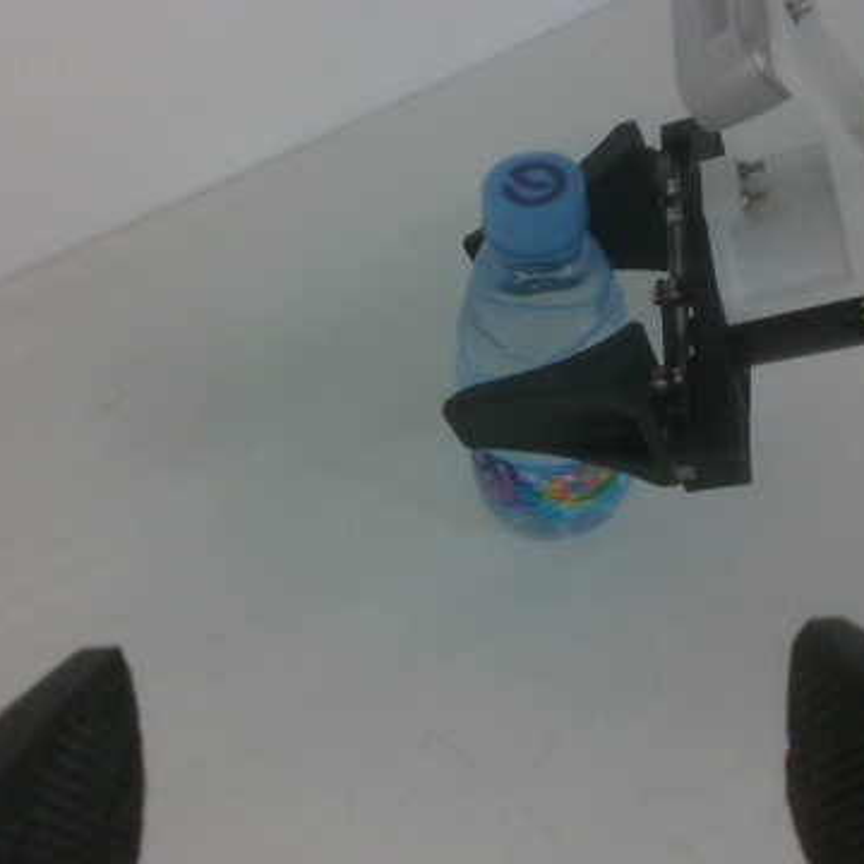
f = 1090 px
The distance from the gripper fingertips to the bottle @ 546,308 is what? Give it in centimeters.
25.4cm
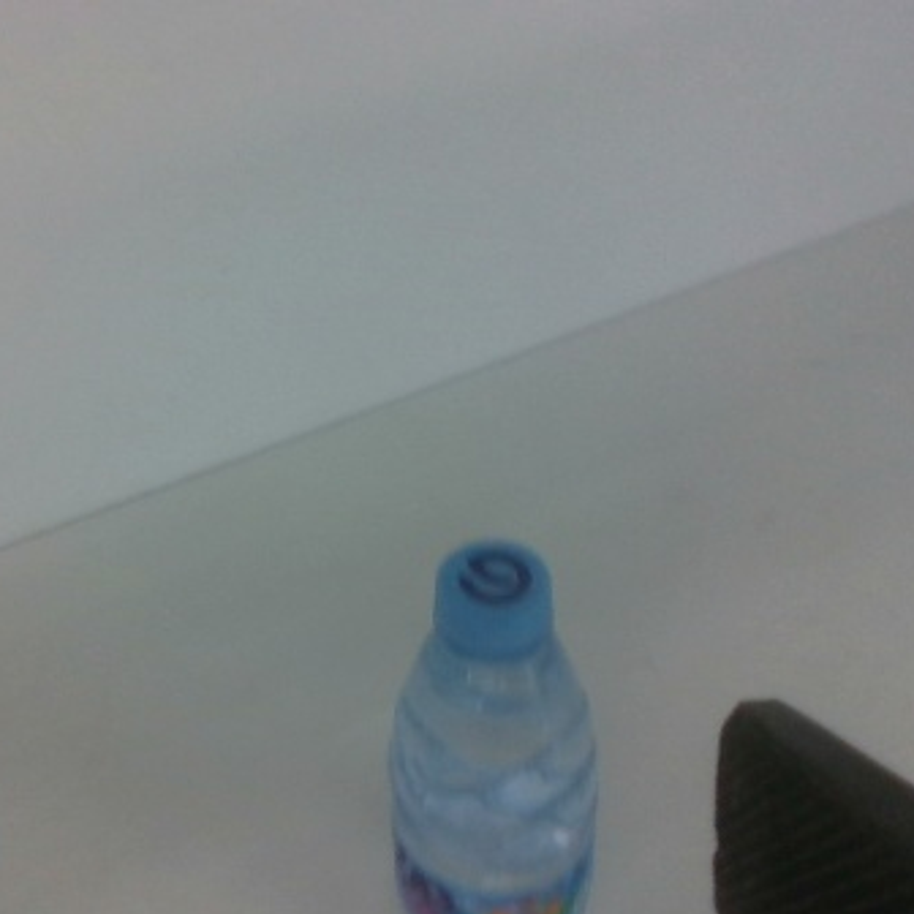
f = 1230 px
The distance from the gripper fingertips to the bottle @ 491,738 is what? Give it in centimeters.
24.9cm
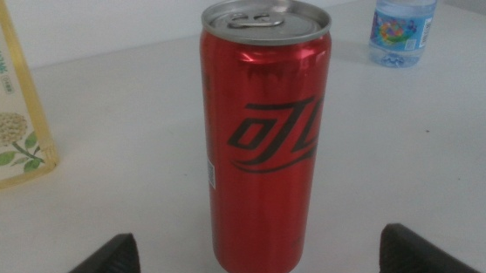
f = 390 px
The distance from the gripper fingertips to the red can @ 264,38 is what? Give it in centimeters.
8.2cm
